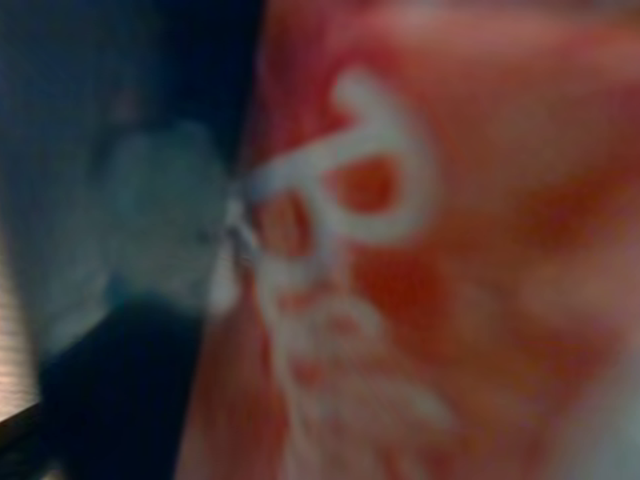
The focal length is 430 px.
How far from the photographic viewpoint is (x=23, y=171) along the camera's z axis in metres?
0.101

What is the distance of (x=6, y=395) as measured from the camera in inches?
4.88

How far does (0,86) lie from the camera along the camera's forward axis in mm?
94

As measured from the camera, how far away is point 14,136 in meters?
0.098
